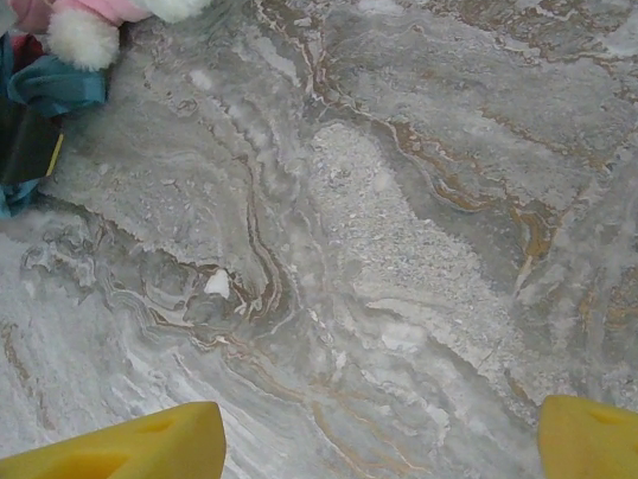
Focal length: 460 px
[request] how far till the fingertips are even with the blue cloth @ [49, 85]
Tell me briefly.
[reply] About 34.7 centimetres.
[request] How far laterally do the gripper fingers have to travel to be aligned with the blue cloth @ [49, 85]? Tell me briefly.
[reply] Best guess: 28.1 centimetres left.
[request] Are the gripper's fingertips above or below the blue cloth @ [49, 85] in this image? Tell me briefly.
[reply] In the image, the gripper's fingertips are below the blue cloth @ [49, 85].
